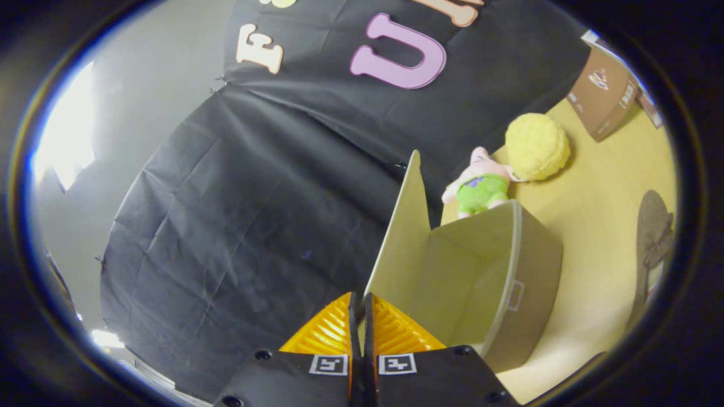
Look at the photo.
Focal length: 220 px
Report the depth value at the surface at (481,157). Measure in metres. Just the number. 0.549
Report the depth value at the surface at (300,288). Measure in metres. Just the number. 0.703
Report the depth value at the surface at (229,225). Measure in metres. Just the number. 0.726
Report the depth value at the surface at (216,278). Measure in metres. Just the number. 0.644
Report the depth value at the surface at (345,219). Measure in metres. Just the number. 0.815
